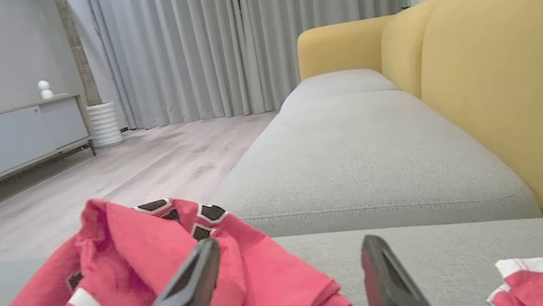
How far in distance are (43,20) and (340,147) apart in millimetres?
3346

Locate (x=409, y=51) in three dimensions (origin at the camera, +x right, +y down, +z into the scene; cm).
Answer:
(58.8, -42.5, 159.7)

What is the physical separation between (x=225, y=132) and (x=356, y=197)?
2589 millimetres

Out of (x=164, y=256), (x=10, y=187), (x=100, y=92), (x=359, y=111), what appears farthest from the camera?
(x=100, y=92)

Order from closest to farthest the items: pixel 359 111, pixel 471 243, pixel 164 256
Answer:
pixel 164 256, pixel 471 243, pixel 359 111

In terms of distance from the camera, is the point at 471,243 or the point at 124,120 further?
the point at 124,120

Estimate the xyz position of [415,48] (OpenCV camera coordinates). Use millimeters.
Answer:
(583, -417, 1513)

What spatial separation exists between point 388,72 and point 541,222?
1.916 m

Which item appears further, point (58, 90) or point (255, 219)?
point (58, 90)

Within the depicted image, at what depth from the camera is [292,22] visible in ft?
11.601

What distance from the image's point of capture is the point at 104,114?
10.507 ft

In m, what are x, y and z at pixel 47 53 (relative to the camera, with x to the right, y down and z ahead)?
(-1.836, -0.803, 3.151)

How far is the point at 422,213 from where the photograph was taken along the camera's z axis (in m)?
0.512

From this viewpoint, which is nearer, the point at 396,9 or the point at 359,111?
the point at 359,111

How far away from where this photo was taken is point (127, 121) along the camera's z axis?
4.034 metres

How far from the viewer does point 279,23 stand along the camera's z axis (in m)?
3.560

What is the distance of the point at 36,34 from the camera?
10.107ft

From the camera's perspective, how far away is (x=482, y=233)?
34.6cm

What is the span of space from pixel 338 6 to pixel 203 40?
1.295m

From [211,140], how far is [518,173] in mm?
2402

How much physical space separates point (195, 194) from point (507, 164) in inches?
52.68

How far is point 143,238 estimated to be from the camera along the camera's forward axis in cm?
21.6

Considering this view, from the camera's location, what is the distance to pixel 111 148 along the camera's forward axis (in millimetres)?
3176
